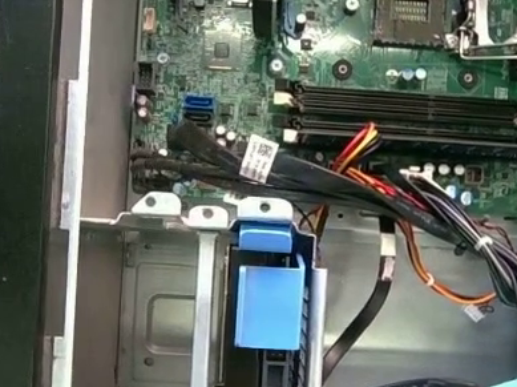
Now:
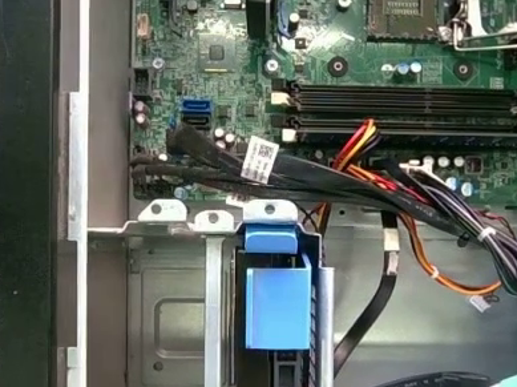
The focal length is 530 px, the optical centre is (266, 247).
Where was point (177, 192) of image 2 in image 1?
[176, 187]
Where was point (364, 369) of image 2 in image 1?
[356, 373]
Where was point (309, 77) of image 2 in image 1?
[313, 79]
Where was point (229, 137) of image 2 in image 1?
[230, 135]
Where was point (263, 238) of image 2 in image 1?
[257, 236]
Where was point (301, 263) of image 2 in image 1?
[294, 263]
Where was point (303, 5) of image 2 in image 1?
[311, 7]
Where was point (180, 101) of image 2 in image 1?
[182, 97]
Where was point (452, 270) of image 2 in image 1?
[448, 278]
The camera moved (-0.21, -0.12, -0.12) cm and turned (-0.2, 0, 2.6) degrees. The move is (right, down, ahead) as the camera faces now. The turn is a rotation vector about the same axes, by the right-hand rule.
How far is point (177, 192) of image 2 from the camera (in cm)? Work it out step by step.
Same point in image 1: (176, 187)
Lens distortion: small
Without the rotation = (176, 187) rotated by (0.2, 0, -2.6) degrees = (173, 189)
Disparity in x = 173 − 177 = -4 px, too small to triangulate
Depth ≈ 30.0 cm
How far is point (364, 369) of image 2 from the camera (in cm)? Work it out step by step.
Same point in image 1: (356, 373)
Lens distortion: small
Without the rotation = (356, 373) rotated by (0.2, 0, -2.6) degrees = (362, 367)
Disparity in x = 362 − 364 = -2 px, too small to triangulate
Depth ≈ 32.9 cm
